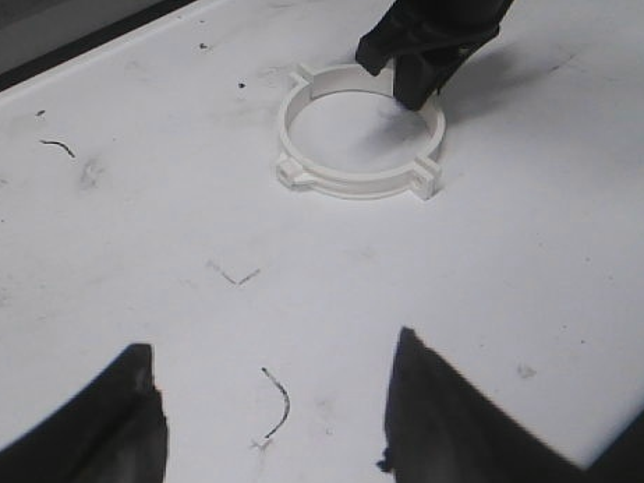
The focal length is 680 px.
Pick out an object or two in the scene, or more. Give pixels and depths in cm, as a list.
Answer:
- clamps [360,141]: 51.1 cm

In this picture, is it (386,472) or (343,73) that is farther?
(343,73)

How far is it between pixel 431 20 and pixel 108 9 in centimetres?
29.3

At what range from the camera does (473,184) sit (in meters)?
0.483

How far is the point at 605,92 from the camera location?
54.5cm

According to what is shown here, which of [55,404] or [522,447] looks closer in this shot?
[522,447]

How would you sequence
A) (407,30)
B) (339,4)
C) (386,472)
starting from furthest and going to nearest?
(339,4)
(407,30)
(386,472)

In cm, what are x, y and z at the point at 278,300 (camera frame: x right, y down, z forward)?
(-2.7, 3.7, 42.2)

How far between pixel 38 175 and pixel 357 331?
259mm

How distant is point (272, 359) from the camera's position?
0.397 meters

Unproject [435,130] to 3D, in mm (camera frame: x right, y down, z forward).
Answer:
(82, -80, 499)

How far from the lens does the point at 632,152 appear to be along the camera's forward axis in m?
0.503

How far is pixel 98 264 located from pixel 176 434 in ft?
0.431

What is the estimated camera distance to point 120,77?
0.554 metres

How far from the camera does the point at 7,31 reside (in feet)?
1.708

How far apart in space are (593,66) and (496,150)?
0.132m

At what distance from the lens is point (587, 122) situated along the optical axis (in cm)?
52.4

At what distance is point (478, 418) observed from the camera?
94 mm
